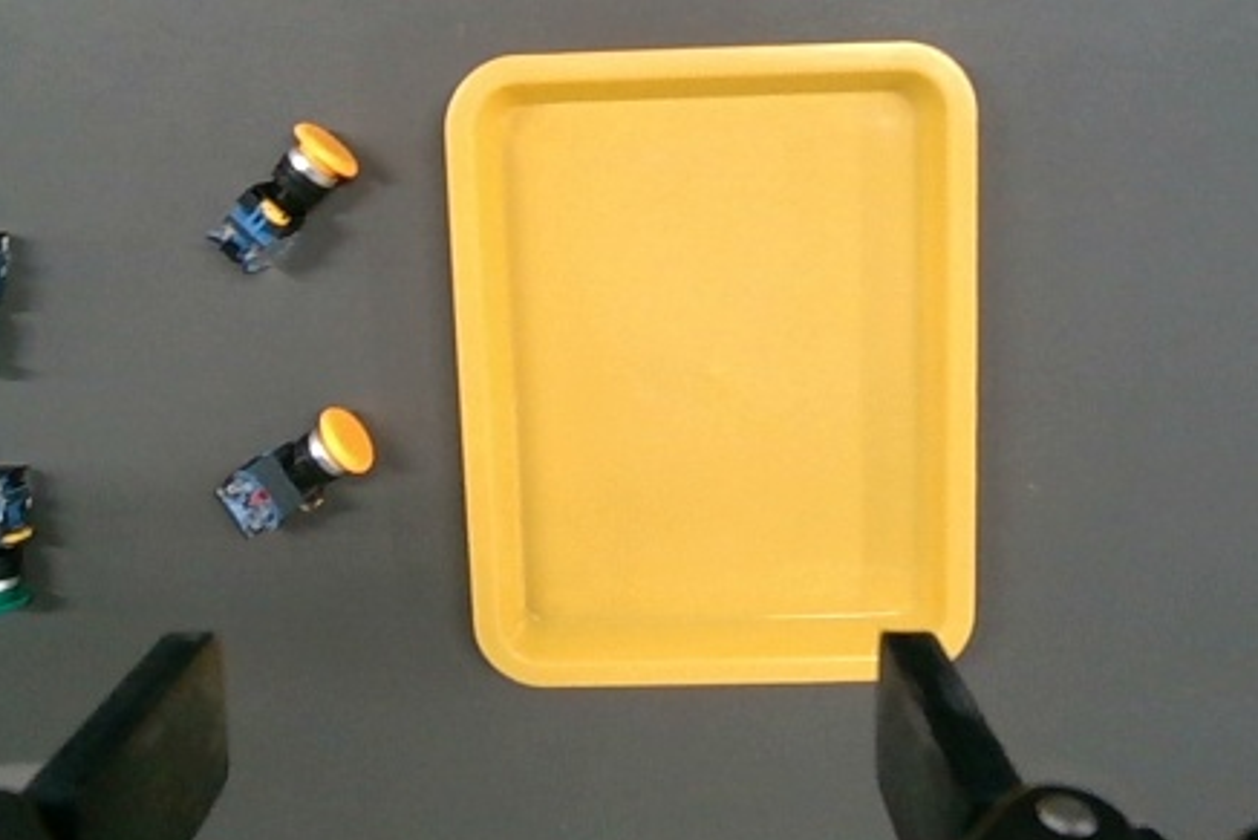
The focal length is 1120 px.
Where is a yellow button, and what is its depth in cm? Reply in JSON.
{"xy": [341, 431], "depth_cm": 59.6}
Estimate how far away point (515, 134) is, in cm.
58.9
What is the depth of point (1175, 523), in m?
0.60
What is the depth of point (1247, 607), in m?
0.61
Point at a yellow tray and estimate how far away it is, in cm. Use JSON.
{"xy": [719, 281], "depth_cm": 59.5}
